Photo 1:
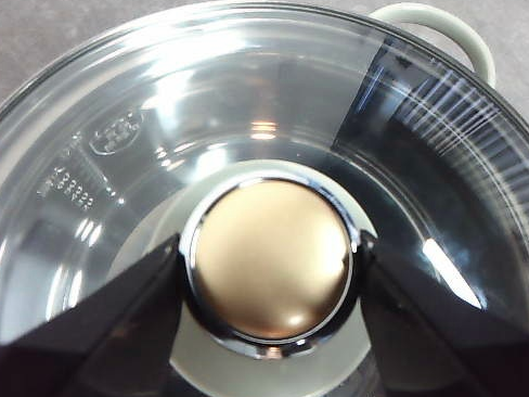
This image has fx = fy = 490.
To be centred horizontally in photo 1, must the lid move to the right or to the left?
Left.

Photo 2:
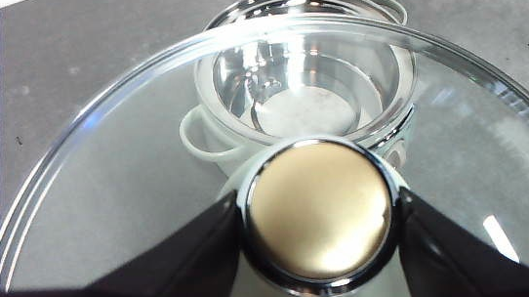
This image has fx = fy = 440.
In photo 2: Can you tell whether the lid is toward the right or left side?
Right.

